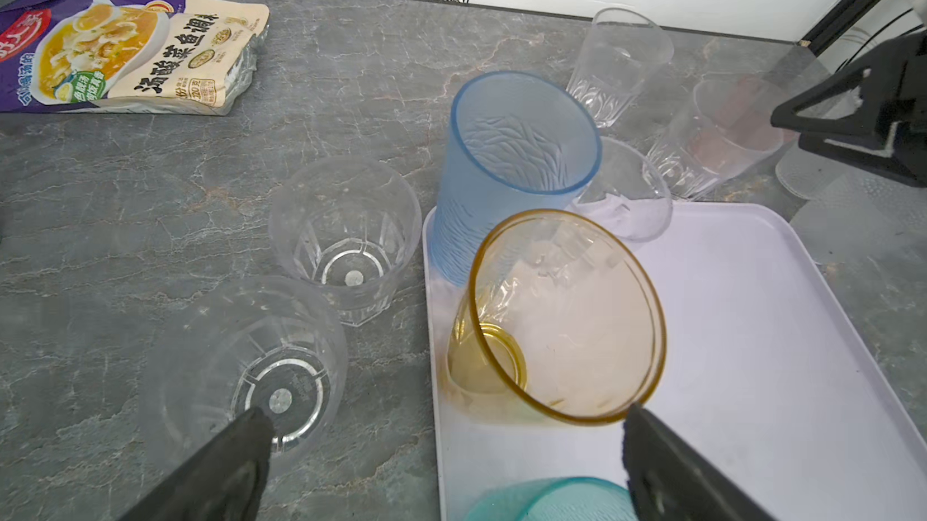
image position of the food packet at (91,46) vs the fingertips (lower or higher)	higher
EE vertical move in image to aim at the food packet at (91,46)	up
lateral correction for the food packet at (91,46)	left
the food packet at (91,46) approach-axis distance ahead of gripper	29.1 cm
